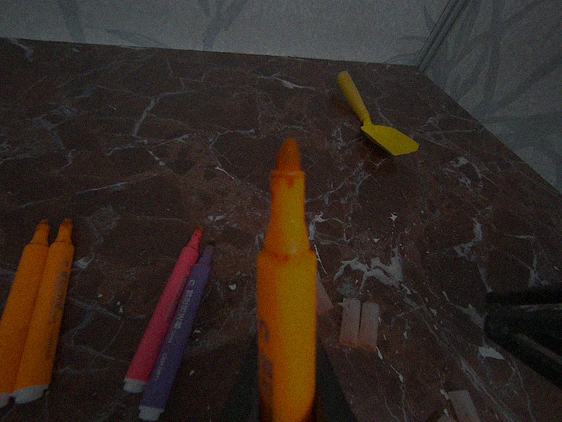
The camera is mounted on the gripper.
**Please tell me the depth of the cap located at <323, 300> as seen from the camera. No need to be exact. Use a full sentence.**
From the lens, the cap located at <323, 300> is about 22 cm away.

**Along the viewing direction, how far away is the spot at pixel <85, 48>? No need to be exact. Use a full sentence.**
Looking through the camera, the spot at pixel <85, 48> is about 37 cm away.

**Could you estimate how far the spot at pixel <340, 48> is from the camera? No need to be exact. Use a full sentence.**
The camera is separated from the spot at pixel <340, 48> by 58 cm.

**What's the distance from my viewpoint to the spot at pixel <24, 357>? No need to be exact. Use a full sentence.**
The picture puts the spot at pixel <24, 357> at a depth of 15 cm.

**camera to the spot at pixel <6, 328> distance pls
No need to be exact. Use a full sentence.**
The camera sees the spot at pixel <6, 328> at a depth of 16 cm.

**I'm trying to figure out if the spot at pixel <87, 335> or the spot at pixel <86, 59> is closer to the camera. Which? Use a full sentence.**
From the camera's viewpoint, the closer of the spot at pixel <87, 335> and the spot at pixel <86, 59> is the spot at pixel <87, 335>.

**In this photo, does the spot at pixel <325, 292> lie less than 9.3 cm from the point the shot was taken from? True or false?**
false

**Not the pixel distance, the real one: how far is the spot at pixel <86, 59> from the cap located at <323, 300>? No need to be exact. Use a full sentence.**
The direct distance between the spot at pixel <86, 59> and the cap located at <323, 300> works out to 45 cm.

